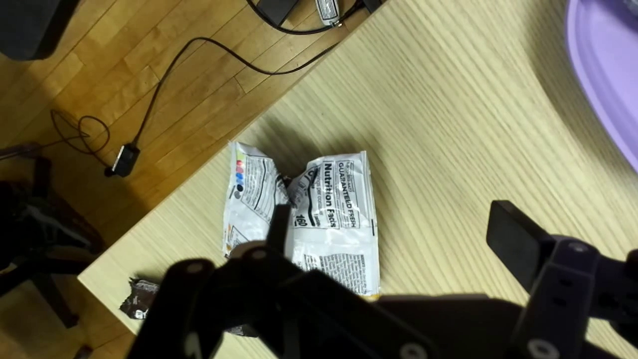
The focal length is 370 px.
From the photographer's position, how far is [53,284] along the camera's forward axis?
1424 mm

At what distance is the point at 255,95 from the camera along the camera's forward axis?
101.6cm

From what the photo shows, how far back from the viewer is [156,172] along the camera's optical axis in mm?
1191

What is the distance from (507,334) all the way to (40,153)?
158.7 cm

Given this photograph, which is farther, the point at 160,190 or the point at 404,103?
the point at 160,190

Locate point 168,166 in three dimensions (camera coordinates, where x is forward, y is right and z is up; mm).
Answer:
(1170, -489, 41)

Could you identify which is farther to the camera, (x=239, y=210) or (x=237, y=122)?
(x=237, y=122)

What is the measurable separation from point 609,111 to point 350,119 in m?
0.147

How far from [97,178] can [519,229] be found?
141.0 centimetres

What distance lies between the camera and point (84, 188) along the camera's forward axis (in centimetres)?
129.4

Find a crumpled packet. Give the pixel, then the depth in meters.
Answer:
(334, 199), 0.236 meters

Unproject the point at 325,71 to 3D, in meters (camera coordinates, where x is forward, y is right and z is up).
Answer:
(0.236, 0.003, 0.070)

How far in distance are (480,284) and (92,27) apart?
4.040ft

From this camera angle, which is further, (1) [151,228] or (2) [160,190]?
(2) [160,190]

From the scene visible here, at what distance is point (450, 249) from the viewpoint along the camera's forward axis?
0.867ft

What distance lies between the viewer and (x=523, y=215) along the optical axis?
140 mm

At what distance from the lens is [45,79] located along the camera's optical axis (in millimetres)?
1171

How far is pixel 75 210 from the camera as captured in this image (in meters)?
1.346
